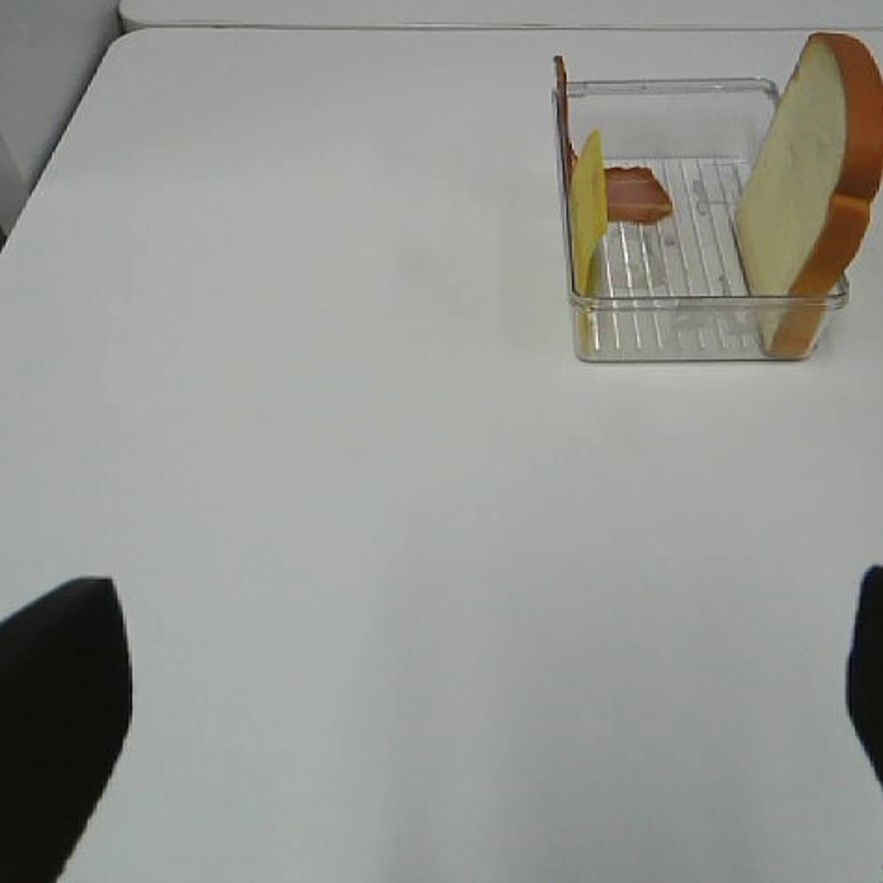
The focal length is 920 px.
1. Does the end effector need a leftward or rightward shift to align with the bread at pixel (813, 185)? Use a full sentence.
Relative to the gripper, the bread at pixel (813, 185) is on the right.
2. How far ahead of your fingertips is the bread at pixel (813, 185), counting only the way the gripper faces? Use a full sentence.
Counting only the direction the gripper points, the bread at pixel (813, 185) is ahead of the jaw tips by 33.2 cm.
